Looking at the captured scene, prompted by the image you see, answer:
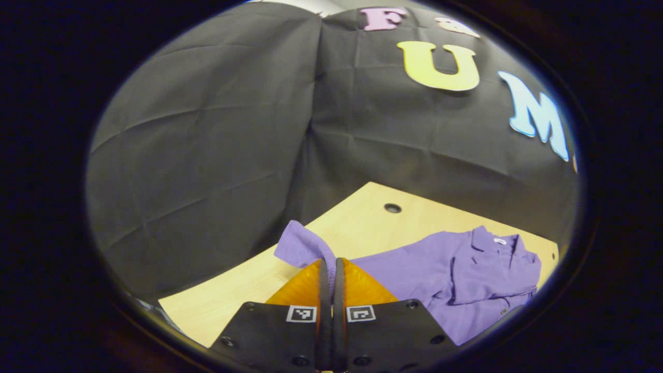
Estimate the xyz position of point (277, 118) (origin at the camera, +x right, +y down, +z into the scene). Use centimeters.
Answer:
(-25.9, -39.8, 69.9)

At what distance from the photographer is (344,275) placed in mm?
106

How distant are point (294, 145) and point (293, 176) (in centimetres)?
19.9

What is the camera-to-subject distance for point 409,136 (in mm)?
557

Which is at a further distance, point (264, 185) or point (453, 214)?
point (264, 185)

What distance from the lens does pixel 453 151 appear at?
45.8 cm

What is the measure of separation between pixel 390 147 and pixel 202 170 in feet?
2.53

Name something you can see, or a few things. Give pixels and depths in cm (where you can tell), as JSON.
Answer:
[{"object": "purple sleeve", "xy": [303, 247]}, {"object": "wooden table", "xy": [357, 223], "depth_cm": 43.9}]

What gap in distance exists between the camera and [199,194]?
0.52m

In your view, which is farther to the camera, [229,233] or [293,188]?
[293,188]

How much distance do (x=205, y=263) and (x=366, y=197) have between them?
86.6cm

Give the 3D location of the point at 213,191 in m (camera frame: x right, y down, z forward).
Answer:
(-0.498, 0.001, 0.573)

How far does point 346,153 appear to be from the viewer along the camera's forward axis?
779mm

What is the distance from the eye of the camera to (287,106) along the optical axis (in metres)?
0.71

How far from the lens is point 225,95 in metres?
0.46

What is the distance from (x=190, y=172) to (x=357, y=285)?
0.69 metres

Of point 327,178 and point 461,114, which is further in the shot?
point 327,178

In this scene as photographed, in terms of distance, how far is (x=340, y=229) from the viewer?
1.345ft
